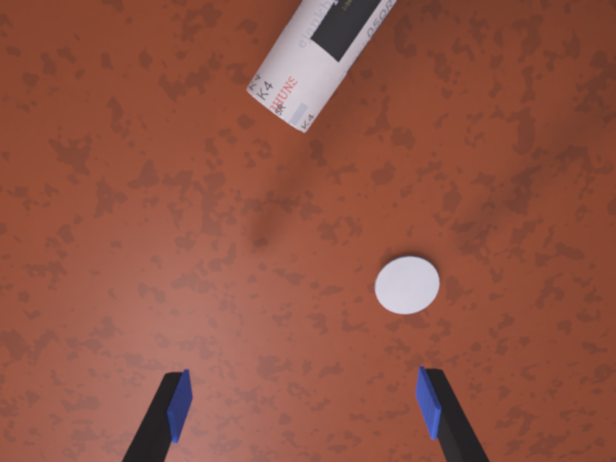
Query: Estimate how far from the lens the coin at column 406, row 284 is. (in m) Digits only.
Result: 0.143
Query: Estimate how far from the lens the battery at column 315, row 56 is. (in m) Digits only.
Result: 0.100
Query: Estimate how far from the lens pixel column 513, row 170 is. (in m) Digits only.
Result: 0.131
Query: Estimate how far from the lens pixel column 567, row 334 is. (in m) Digits only.
Result: 0.153
Query: Estimate how far from the lens pixel column 394, row 127 is. (in m) Digits only.
Result: 0.126
